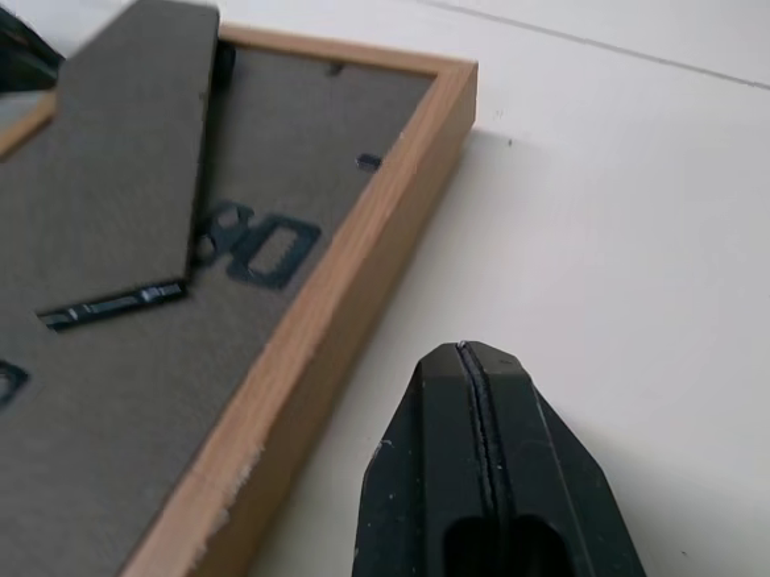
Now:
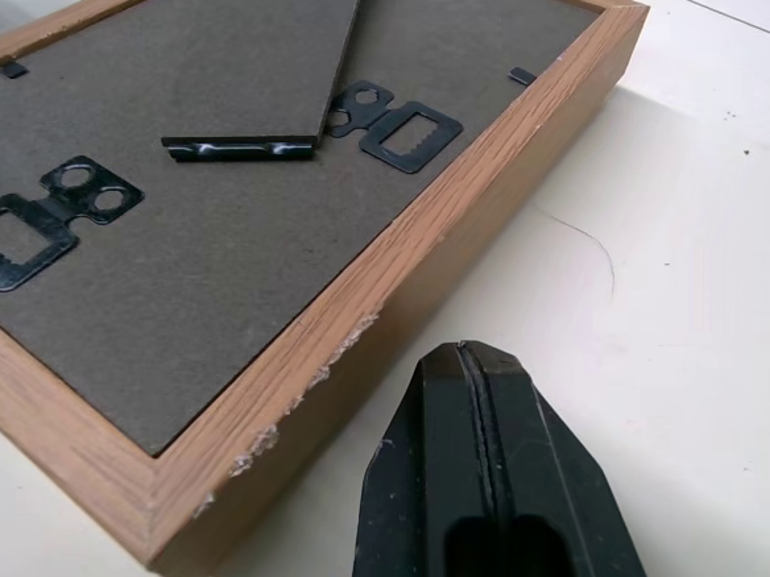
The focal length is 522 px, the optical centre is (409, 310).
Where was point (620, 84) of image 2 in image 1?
[475, 128]
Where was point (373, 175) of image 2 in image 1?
[244, 300]
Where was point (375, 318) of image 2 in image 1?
[261, 450]
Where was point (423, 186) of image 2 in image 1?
[291, 301]
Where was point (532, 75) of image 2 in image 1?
[378, 159]
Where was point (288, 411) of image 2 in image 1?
[194, 565]
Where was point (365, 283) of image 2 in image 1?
[248, 417]
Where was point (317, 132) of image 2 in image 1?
[182, 272]
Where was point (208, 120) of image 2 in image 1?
[77, 284]
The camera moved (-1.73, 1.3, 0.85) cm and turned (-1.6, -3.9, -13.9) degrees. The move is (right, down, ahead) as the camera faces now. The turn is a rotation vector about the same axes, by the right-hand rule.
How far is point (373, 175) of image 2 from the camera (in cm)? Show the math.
In image 1: (244, 300)
Lens distortion: small
With the camera's turn undone = (244, 300) rotated by (1.6, 3.9, 13.9) degrees = (291, 251)
Disparity in x = 291 - 373 = -82 px
Pixels from centre = 291 - 409 = -118 px
Depth = (focal length * move right - pixels from centre * move ahead) / disparity = (522 * (-1.73) - (-118) * 0.85) / (-82) = (-903.06 - (-100.3)) / (-82) = -802.76 / (-82) = 9.8 cm
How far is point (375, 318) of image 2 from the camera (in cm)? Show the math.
In image 1: (261, 450)
Lens distortion: small
With the camera's turn undone = (261, 450) rotated by (1.6, 3.9, 13.9) degrees = (273, 398)
Disparity in x = 273 - 375 = -102 px
Pixels from centre = 273 - 409 = -136 px
Depth = (focal length * move right - pixels from centre * move ahead) / disparity = (522 * (-1.73) - (-136) * 0.85) / (-102) = (-903.06 - (-115.6)) / (-102) = -787.46 / (-102) = 7.7 cm
